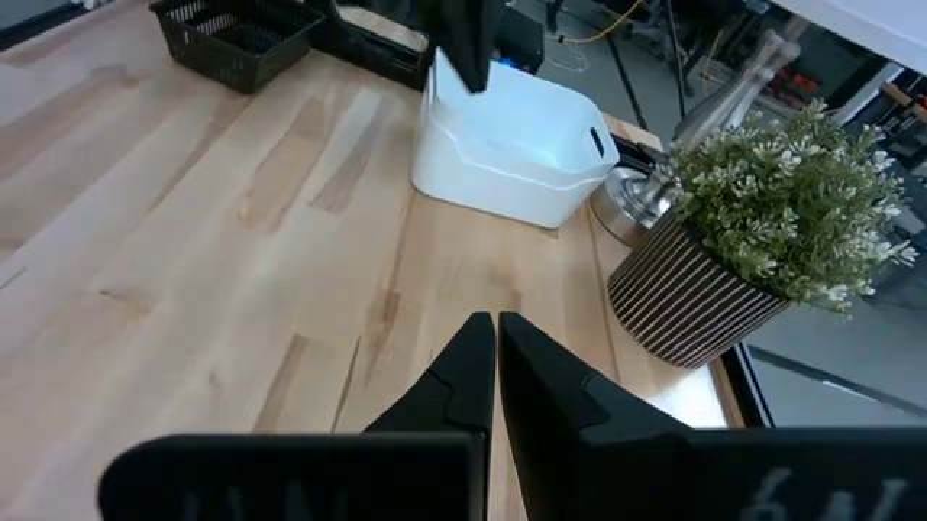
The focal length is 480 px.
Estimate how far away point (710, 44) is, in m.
3.595
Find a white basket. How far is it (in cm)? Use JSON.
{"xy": [526, 117], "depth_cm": 55.5}
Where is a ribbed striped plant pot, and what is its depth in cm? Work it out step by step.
Location: (687, 306)
Edges: (633, 251), (736, 342)
Size in the image = sqrt((736 - 633)^2 + (342 - 251)^2) = 137 px
True size: about 11.8 cm
Depth = focal length * true size / size in the image = 480 * 11.8 / 137 = 41.3 cm
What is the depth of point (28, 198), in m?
0.319
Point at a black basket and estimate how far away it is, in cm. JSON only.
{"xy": [220, 51], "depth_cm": 44.8}
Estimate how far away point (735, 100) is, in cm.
47.2
